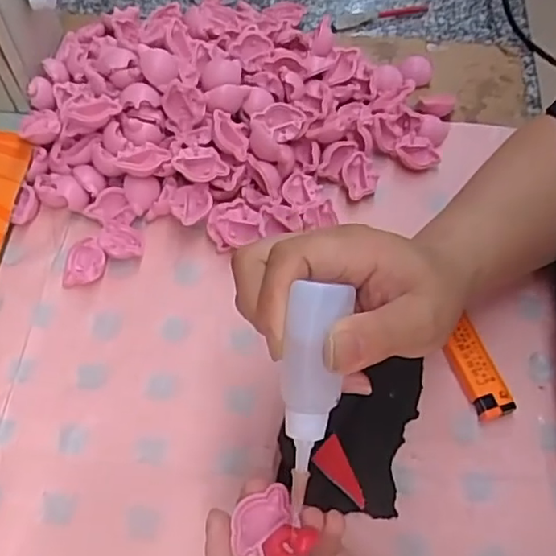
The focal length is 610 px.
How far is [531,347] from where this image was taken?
0.395 metres

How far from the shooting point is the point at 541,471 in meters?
0.358

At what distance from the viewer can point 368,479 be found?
350 mm

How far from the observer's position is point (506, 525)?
34.5cm

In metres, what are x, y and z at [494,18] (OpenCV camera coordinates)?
(0.194, -0.233, 0.550)

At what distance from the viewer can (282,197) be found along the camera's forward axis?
424mm

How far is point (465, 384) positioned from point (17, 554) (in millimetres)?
270

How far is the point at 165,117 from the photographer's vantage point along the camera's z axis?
0.424m

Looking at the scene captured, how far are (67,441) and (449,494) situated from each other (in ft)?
0.729

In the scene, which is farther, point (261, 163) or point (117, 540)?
point (261, 163)

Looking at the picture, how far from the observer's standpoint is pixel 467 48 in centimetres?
52.6

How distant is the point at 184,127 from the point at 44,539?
0.270 m

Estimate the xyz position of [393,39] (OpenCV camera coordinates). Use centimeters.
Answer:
(10.2, -21.0, 53.8)

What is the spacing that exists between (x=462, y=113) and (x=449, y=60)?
0.176 feet

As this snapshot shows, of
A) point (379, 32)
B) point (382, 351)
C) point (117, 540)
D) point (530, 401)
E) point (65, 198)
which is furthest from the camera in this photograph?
point (379, 32)

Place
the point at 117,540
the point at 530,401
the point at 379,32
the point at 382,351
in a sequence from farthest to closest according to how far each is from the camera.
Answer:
the point at 379,32, the point at 530,401, the point at 117,540, the point at 382,351

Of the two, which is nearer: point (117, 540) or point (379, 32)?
point (117, 540)

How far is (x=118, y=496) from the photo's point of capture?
0.340m

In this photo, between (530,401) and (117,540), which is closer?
(117,540)

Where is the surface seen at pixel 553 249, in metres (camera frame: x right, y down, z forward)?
(0.169, -0.018, 0.379)

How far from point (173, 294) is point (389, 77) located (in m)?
0.249

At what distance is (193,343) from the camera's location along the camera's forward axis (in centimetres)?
38.5

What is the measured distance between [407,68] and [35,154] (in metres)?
0.299
